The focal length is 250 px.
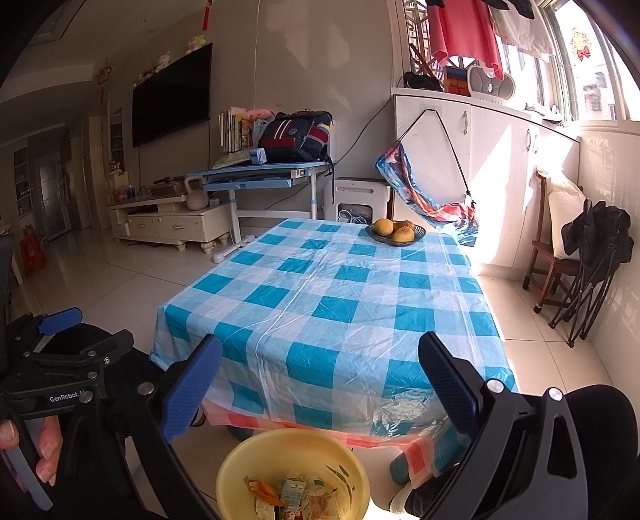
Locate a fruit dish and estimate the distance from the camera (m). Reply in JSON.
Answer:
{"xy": [395, 233], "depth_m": 0.547}

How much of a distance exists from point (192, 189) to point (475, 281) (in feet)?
5.58

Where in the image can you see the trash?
(296,496)

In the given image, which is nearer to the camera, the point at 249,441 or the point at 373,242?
the point at 249,441

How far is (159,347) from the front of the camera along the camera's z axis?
0.35 metres

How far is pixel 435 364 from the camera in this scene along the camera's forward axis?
0.09 metres

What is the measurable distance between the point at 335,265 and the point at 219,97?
71.78 inches

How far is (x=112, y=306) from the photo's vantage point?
102.3 cm

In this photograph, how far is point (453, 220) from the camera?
1.10 m

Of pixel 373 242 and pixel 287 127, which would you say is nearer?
pixel 373 242

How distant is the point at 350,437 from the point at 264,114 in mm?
1708

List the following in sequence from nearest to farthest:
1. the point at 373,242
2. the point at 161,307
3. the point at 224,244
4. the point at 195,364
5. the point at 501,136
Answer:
the point at 195,364
the point at 161,307
the point at 373,242
the point at 501,136
the point at 224,244

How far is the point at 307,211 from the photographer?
1.60 metres

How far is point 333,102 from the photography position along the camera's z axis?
1278 millimetres

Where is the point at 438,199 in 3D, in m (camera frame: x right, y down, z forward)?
(0.610, -0.358, 1.131)

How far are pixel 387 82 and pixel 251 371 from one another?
1576 millimetres

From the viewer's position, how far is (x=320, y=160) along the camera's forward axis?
117.2 cm

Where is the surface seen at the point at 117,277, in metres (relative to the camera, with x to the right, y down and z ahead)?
(-1.461, 0.062, 1.326)

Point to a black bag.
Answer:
[598, 235]

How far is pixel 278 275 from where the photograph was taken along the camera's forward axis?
1.412ft
